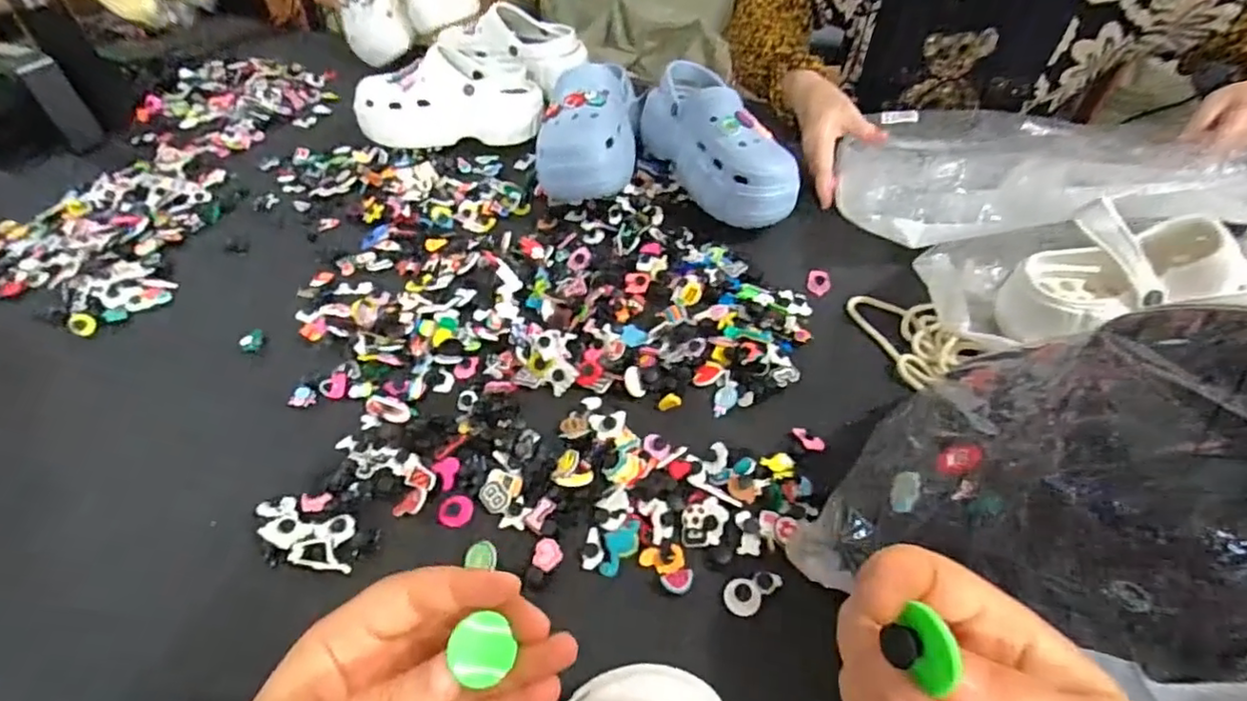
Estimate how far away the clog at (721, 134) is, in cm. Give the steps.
Edge pixels: (652, 88), (785, 218)
Actual size ≈ 21.9 cm
Apparent size = √((785 − 652)² + (218 − 88)²) = 186 px
Focal length ≈ 620 px
Distance = focal length × actual size ÷ apparent size = 620 × 21.9 ÷ 186 = 73.0 cm
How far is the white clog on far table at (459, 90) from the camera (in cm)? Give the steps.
Edge pixels: (352, 102), (543, 96)
Actual size ≈ 26.1 cm
Apparent size = √((543 − 352)² + (102 − 96)²) = 191 px
Distance = focal length × actual size ÷ apparent size = 620 × 26.1 ÷ 191 = 84.7 cm
